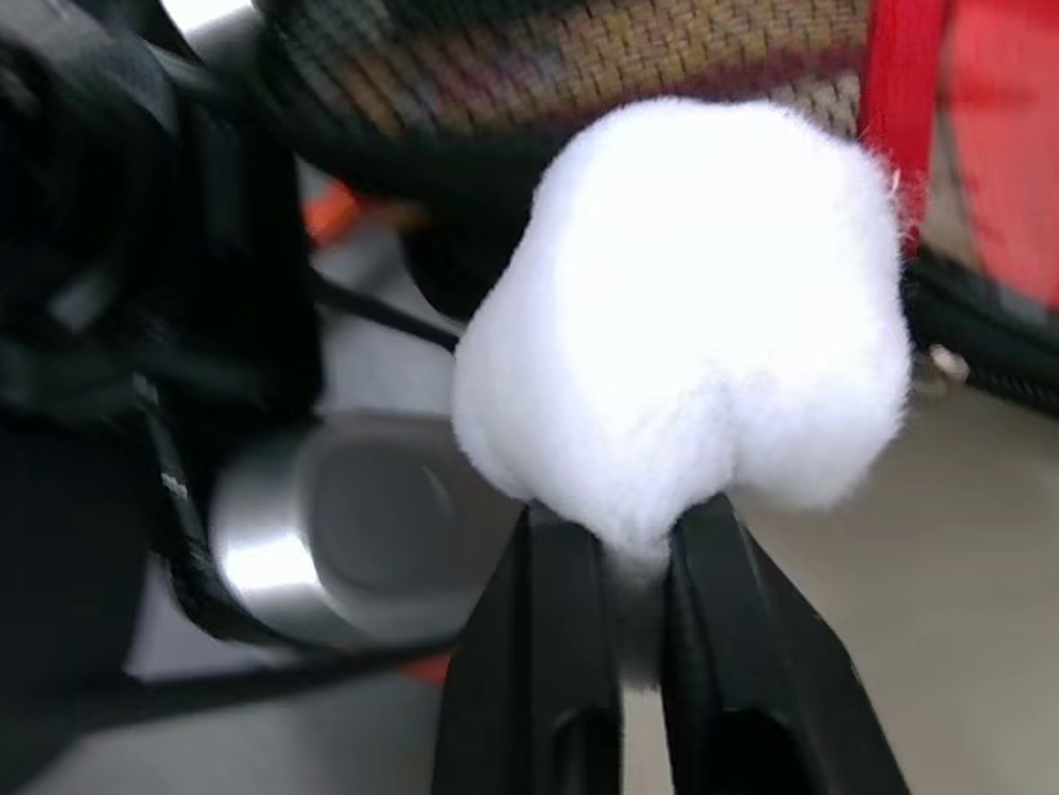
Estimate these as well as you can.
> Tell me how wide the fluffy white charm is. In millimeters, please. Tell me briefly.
Just about 48 mm.
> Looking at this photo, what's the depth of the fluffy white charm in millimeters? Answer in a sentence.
It's about 76 mm away.
